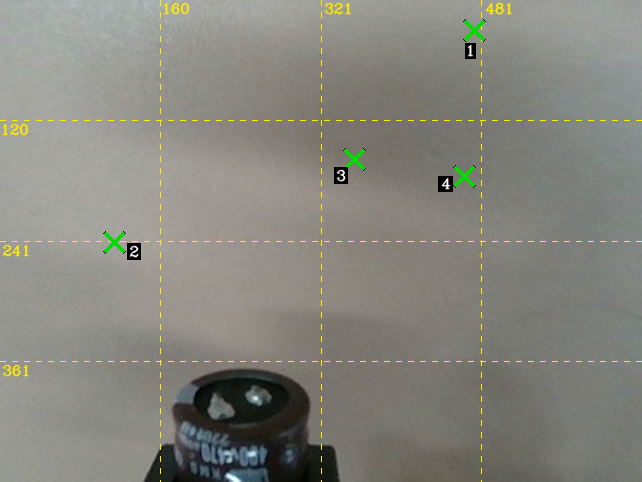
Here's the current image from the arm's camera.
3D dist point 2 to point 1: 12.5 cm
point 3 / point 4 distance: 3.4 cm
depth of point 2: 19.4 cm
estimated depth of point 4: 19.2 cm
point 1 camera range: 18.0 cm
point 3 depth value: 18.9 cm
